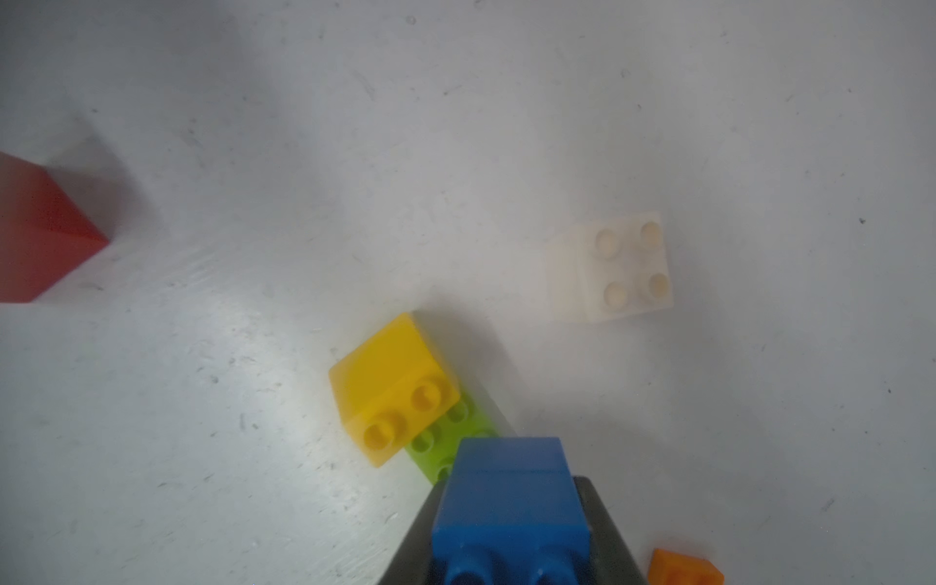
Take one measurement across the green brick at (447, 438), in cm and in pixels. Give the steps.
Real span: about 2.8 cm
Edge pixels: (416, 463), (481, 411)
Span in pixels = sqrt((481 - 416)^2 + (463 - 411)^2) = 83 px
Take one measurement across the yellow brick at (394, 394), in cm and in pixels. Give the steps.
Real span: about 3.7 cm
Edge pixels: (358, 347), (422, 430)
Span in pixels = sqrt((422 - 358)^2 + (430 - 347)^2) = 105 px
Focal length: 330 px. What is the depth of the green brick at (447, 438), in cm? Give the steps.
Depth = focal length * real span / span in pixels = 330 * 2.8 / 83 = 11.1 cm
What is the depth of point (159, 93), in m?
0.115
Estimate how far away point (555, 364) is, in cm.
14.3
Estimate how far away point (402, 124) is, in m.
0.130
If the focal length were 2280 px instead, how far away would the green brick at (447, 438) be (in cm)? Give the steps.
Depth = focal length * real span / span in pixels = 2280 * 2.8 / 83 = 76.9 cm
